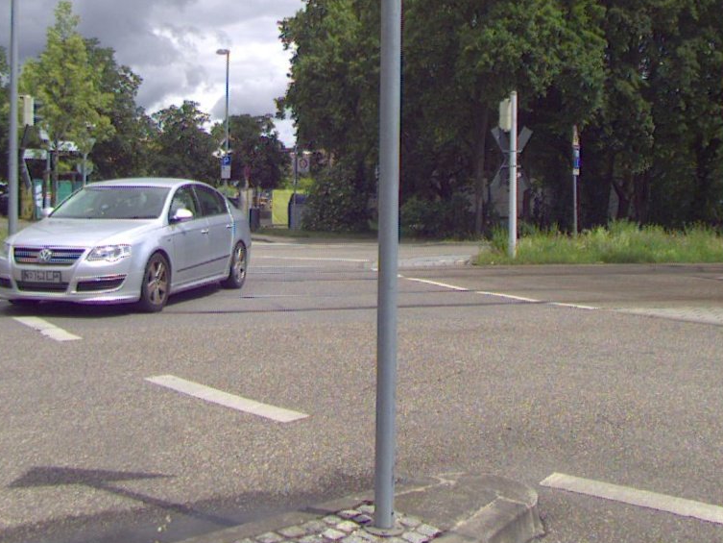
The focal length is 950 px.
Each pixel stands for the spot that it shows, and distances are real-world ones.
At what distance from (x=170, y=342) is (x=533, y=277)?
24.8 ft

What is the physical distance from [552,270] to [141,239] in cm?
775

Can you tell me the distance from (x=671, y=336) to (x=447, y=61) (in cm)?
2744

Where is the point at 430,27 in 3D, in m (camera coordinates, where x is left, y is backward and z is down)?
(-2.77, -38.38, -9.56)

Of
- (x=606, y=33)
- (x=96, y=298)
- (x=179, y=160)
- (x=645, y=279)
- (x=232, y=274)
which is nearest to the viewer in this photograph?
(x=96, y=298)

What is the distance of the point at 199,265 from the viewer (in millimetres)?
11570

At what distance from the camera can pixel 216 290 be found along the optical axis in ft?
38.6

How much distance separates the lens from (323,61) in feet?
129

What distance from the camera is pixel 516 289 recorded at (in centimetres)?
1252

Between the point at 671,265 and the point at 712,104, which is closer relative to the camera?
the point at 671,265

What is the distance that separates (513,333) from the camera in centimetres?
905

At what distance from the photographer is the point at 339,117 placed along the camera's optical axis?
44.7 meters

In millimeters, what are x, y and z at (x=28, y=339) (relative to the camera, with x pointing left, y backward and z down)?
(2878, -7974, 568)

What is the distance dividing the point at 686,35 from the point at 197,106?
4625 cm

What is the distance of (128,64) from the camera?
48231 millimetres

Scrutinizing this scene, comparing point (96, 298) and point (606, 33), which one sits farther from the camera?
point (606, 33)

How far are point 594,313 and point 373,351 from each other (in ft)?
11.8

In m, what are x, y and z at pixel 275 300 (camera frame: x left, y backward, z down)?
(1.01, -10.92, 0.31)

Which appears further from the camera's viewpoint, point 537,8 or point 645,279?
point 537,8

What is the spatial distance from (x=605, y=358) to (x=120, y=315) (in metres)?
4.66

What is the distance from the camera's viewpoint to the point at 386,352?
7.90 m

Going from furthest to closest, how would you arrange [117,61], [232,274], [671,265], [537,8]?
[117,61] → [537,8] → [671,265] → [232,274]

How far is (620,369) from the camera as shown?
25.1 ft
